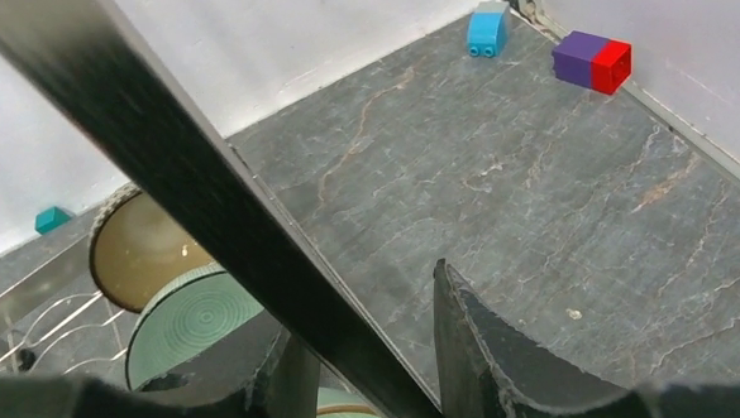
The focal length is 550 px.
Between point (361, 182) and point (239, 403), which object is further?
point (361, 182)

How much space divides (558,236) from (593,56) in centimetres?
17.1

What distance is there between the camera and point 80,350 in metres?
0.491

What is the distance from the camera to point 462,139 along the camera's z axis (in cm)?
49.4

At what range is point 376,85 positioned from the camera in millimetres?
588

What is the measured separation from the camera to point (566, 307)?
0.362 metres

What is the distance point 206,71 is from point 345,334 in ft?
1.827

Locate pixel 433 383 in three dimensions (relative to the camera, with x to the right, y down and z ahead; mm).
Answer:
(42, 115, 358)

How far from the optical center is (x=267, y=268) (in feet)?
0.263

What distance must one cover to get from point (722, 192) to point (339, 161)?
0.320m

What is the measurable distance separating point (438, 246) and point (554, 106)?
171 mm

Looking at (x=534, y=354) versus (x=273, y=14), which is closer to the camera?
(x=534, y=354)

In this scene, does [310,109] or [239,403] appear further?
[310,109]

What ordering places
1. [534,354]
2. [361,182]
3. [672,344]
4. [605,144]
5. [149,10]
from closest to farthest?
1. [534,354]
2. [672,344]
3. [605,144]
4. [361,182]
5. [149,10]

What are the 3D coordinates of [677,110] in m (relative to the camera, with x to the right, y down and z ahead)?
(0.270, -0.087, 0.471)

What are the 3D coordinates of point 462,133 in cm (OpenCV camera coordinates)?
(8.5, -7.0, 50.0)

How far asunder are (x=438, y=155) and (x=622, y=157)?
153 millimetres

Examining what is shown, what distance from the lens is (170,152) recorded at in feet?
0.221

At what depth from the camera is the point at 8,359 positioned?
1.686 feet

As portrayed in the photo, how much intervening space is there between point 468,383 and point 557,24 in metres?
0.598

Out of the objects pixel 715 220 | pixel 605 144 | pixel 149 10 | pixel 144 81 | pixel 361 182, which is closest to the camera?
pixel 144 81

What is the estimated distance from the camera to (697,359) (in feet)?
1.031

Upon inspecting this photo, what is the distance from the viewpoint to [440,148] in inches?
19.56
